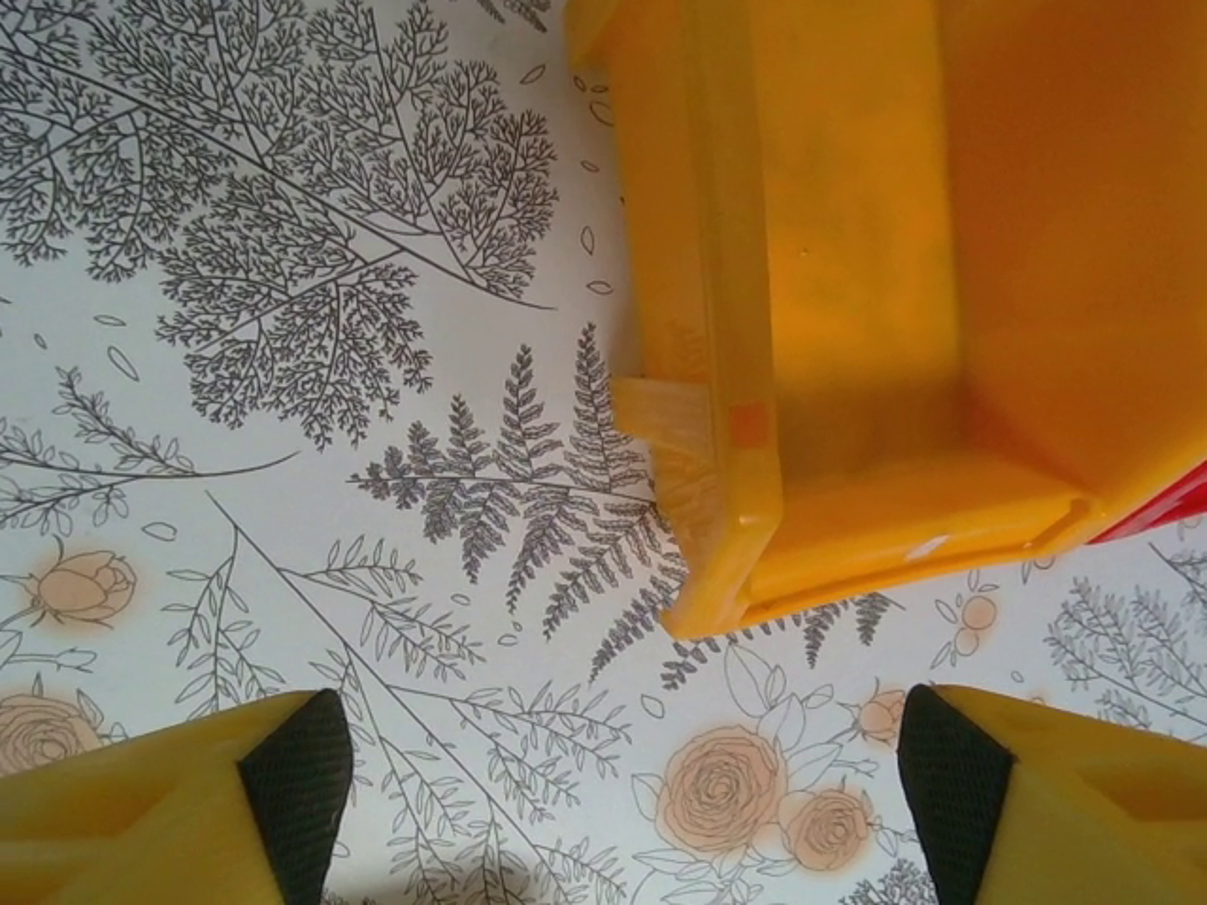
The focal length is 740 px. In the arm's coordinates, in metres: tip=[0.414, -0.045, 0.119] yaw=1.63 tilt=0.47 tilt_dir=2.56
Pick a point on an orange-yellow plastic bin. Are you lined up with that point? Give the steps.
Orange-yellow plastic bin: at (919, 215)
Where the gripper would land: (505, 558)
Offset right in the image: about 0.122 m
Offset up in the image: about 0.092 m
Image right, in the arm's axes = (cos(yaw), sin(yaw)) = (cos(1.63), sin(1.63)) = (-0.059, 0.998)
Image up, in the arm's axes = (-sin(yaw), cos(yaw)) = (-0.998, -0.059)
Move = offset right * image right + offset up * image up = 0.122 * (-0.059, 0.998) + 0.092 * (-0.998, -0.059) = (-0.099, 0.116) m
New position = tip + move = (0.414, -0.045) + (-0.099, 0.116) = (0.315, 0.071) m
Length of the move = sqrt((-0.099)^2 + 0.116^2) = 0.153 m
Lined up (within 0.02 m)? 0.153 >= 0.02, so no
